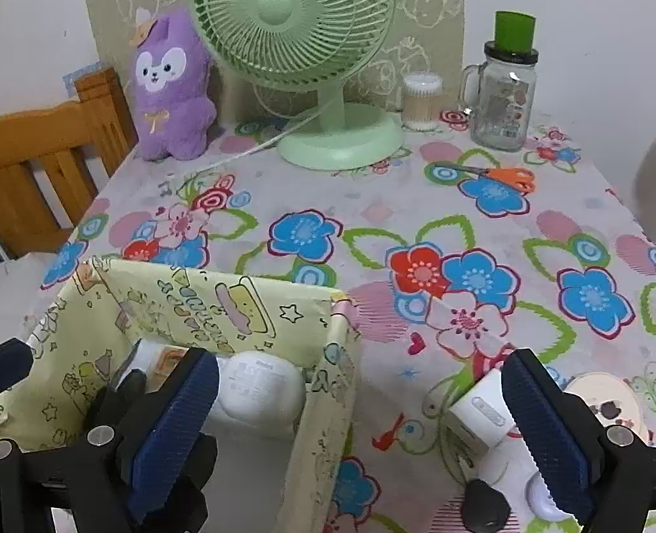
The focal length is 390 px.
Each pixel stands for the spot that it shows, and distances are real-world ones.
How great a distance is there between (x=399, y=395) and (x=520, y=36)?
1.390 ft

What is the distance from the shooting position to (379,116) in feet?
1.740

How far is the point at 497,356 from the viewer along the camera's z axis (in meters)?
0.276

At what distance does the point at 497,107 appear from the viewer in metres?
0.439

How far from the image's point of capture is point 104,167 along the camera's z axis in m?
0.622

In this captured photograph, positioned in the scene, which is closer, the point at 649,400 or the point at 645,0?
the point at 649,400

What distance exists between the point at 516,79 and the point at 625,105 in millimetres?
356

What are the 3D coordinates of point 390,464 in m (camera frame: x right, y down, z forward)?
(0.038, 0.129, 0.231)

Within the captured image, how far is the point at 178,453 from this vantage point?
3.42 inches

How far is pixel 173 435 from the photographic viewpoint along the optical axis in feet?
0.281

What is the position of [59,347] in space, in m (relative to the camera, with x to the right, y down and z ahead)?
(-0.184, 0.057, 0.220)

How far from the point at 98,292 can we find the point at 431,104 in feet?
1.555

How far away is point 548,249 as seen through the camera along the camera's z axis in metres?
0.346

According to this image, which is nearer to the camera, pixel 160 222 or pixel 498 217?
pixel 498 217

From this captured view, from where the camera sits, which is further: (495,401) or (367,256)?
(367,256)

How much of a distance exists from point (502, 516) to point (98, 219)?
0.535 m

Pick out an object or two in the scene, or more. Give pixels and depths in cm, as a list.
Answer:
- white cube (480, 415): 22.3 cm

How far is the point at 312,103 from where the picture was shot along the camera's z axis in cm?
59.5
